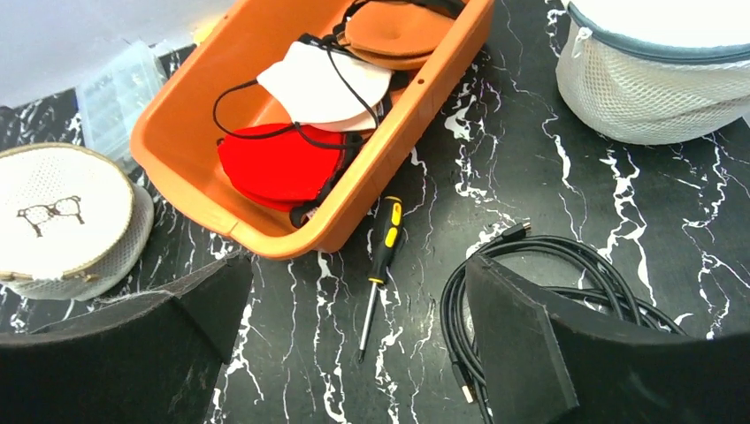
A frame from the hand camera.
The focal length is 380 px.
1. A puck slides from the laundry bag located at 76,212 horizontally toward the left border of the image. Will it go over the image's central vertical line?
No
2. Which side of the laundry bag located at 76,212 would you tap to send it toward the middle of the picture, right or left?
Left
